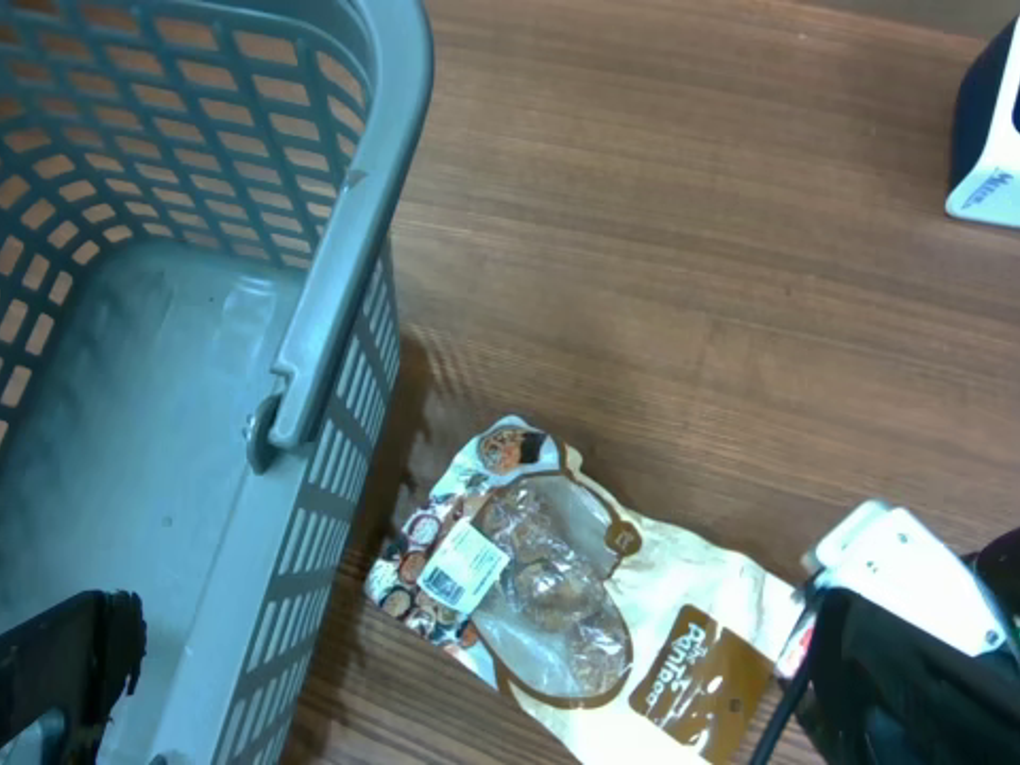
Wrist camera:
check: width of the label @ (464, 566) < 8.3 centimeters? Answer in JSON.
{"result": true}
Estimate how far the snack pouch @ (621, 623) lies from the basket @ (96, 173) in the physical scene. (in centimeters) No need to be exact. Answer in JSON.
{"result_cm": 41}
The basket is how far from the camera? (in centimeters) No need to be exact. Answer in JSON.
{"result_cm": 41}
